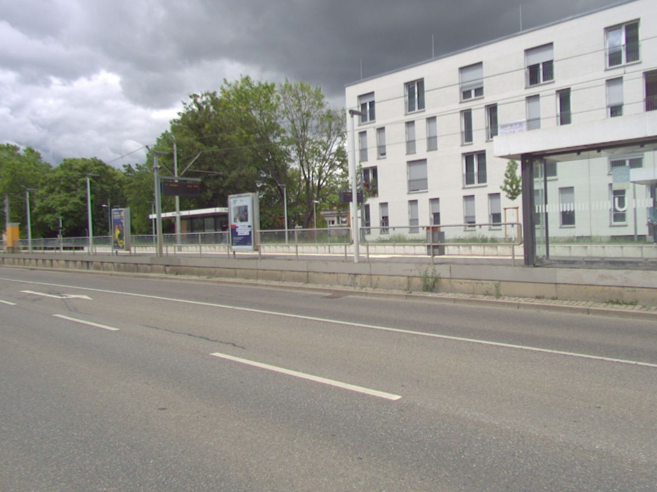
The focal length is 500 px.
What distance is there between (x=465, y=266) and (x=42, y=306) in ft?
36.6

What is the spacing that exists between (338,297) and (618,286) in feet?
21.6

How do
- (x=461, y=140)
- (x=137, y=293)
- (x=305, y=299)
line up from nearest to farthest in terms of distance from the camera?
(x=305, y=299) → (x=137, y=293) → (x=461, y=140)

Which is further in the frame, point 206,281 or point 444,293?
point 206,281

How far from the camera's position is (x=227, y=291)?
16299 millimetres

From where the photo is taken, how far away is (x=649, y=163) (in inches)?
1058

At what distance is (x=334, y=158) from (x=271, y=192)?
10411mm

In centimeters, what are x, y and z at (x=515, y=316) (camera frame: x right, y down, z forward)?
(356, 131, 932)

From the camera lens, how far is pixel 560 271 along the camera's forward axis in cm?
988

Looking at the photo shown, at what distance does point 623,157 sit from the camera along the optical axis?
34.8 ft

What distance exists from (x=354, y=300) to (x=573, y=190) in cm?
2306

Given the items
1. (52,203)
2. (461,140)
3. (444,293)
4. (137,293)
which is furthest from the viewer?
(52,203)

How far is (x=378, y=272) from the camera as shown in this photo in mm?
12652

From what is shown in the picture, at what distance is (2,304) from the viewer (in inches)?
581

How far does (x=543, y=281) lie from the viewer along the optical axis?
31.7 ft

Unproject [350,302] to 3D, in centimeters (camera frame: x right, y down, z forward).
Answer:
(56, 138, 1247)

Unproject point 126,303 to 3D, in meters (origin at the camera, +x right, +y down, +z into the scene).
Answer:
(-5.41, 1.51, 14.05)

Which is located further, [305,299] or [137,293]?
[137,293]

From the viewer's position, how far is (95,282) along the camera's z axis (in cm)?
2388

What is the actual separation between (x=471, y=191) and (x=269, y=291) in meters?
23.9

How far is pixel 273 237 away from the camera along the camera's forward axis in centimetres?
1575

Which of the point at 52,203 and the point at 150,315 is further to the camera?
the point at 52,203

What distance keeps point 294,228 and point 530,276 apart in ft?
159
